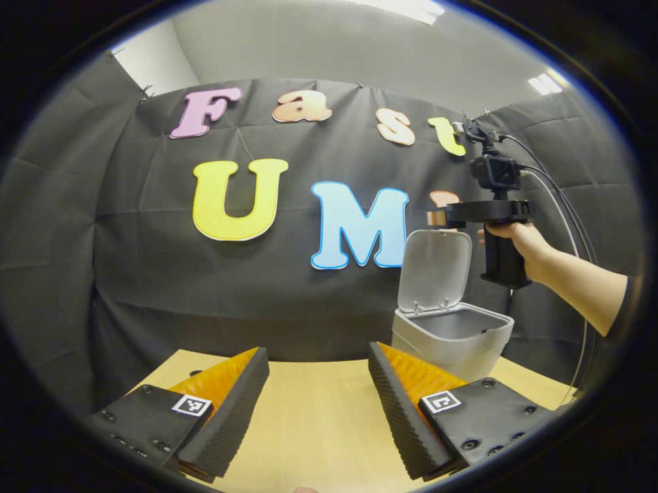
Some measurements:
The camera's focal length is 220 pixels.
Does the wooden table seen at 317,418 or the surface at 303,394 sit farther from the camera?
surface at 303,394
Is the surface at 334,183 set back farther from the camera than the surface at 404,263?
Yes
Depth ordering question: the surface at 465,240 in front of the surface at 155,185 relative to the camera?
Yes
